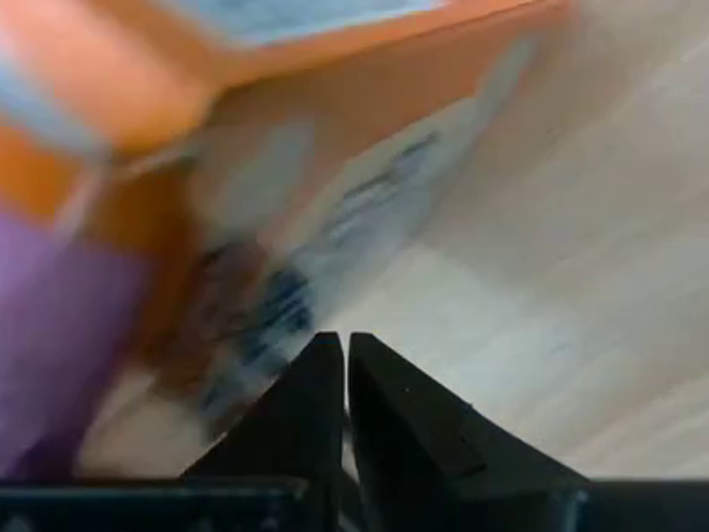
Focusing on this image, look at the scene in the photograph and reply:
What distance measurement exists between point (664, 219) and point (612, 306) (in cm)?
2.5

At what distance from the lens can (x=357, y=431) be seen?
0.298 feet

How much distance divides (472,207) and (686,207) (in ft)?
0.150

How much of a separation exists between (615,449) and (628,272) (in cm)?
5.4

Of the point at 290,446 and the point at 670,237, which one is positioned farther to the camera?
the point at 670,237

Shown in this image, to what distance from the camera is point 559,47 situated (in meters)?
0.129

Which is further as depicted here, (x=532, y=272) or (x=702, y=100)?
(x=532, y=272)

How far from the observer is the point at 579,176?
0.140 m

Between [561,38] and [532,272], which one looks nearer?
[561,38]

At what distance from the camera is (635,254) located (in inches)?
5.62

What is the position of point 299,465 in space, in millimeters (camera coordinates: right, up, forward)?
(-6, -21, 60)

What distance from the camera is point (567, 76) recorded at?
131 millimetres

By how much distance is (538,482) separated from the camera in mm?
58

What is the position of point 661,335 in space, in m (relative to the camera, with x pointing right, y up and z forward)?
(0.073, -0.017, 0.149)

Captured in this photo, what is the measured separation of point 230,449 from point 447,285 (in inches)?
4.33

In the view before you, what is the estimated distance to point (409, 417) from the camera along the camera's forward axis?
0.073m

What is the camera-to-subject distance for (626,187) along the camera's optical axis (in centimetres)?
13.7

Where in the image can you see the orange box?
(250, 313)
